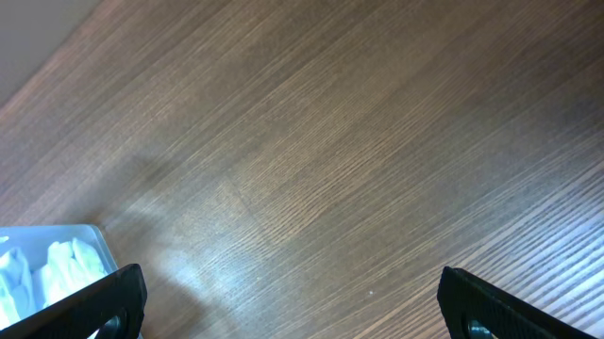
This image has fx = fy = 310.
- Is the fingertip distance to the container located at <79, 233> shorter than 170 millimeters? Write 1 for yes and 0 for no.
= 0
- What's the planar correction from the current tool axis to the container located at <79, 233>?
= 259 millimeters to the left and 146 millimeters down
